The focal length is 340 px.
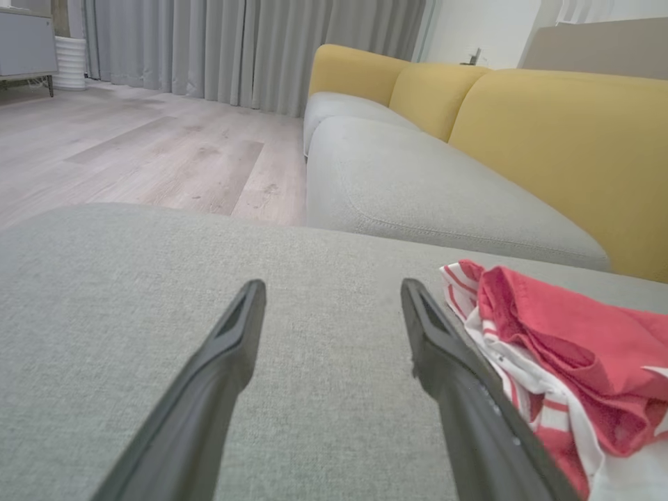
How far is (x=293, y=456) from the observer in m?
0.150

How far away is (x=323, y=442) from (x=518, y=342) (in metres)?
0.134

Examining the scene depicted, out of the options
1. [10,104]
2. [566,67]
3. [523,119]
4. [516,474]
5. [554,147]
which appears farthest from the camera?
[10,104]

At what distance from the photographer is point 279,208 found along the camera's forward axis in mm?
1346

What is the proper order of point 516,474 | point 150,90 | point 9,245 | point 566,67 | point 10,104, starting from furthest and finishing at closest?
point 150,90
point 10,104
point 566,67
point 9,245
point 516,474

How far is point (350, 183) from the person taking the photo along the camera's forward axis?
68.6cm

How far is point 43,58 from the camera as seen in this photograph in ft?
6.748

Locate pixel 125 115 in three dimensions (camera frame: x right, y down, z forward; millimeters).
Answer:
(-1334, -868, 2163)

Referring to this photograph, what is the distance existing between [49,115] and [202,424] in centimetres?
249.9

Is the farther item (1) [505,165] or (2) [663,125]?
(1) [505,165]

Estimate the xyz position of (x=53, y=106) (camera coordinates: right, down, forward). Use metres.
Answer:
(-1.706, -0.879, 2.023)

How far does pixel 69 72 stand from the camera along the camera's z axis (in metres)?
2.432

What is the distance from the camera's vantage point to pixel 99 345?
185 millimetres

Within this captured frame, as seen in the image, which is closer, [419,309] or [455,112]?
[419,309]

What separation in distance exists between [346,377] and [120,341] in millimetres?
133

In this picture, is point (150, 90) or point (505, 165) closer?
point (505, 165)

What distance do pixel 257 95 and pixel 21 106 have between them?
1.920 meters

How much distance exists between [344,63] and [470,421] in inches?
112.19

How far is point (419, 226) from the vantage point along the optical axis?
56.5 centimetres

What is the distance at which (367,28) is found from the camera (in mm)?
3184

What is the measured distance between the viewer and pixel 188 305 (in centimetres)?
22.5

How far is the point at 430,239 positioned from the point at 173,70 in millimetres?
3501

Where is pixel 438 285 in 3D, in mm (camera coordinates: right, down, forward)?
(94, 32, 306)
